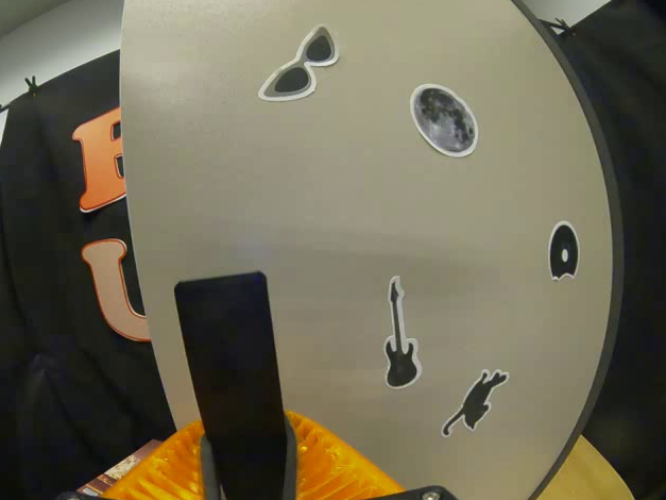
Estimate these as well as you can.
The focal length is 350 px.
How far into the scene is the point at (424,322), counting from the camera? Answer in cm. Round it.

18cm.

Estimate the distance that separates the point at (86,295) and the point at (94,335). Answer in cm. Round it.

12cm.

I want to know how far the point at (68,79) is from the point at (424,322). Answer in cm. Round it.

122cm.

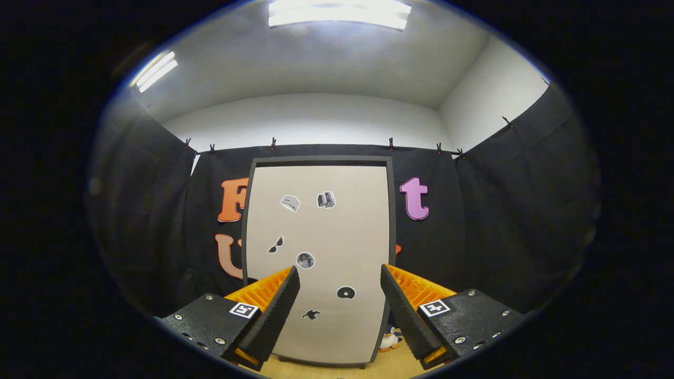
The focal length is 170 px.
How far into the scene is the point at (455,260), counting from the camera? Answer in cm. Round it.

71cm.

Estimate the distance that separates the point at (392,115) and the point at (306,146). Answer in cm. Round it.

118cm.

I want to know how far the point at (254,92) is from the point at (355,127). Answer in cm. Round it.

140cm.

